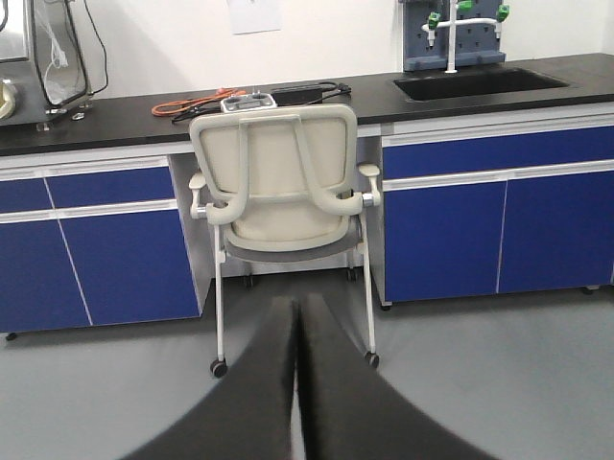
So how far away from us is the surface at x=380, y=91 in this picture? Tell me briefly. Roughly 1.69 metres.
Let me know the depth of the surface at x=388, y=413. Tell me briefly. Looks like 0.07 metres.
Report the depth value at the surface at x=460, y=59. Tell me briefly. Maybe 1.92 metres.
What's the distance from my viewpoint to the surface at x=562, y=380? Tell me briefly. Estimated at 1.37 metres.
